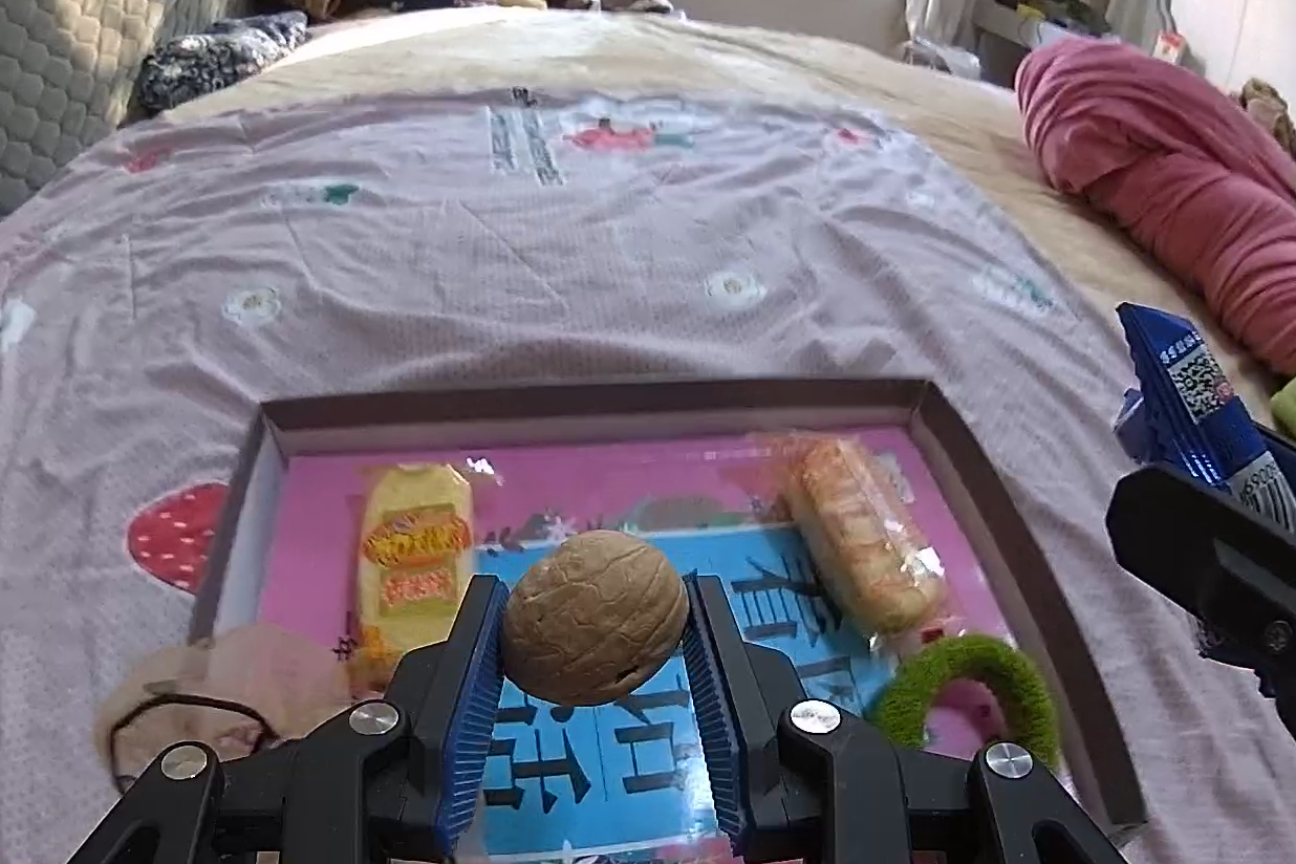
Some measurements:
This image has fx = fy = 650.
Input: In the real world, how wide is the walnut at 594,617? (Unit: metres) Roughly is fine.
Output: Something like 0.03 metres.
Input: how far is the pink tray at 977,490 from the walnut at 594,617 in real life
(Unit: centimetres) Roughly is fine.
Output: Approximately 22 centimetres.
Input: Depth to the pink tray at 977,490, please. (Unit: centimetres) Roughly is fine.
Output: Roughly 25 centimetres from the viewpoint.
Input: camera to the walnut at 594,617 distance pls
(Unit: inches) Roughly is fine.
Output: 4 inches, roughly.
